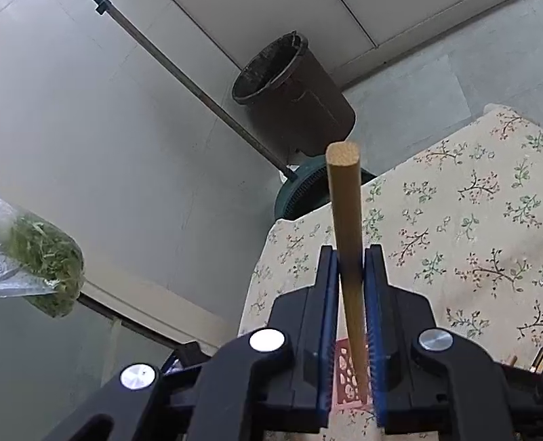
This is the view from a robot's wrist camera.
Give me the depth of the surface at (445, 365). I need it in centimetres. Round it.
7 cm

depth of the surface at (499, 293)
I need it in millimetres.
400 mm

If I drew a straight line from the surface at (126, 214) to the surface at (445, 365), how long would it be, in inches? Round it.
31 in

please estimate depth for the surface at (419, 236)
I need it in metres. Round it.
0.51 m

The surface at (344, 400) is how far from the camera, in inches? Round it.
14 in

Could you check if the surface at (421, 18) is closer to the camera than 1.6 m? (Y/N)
Y

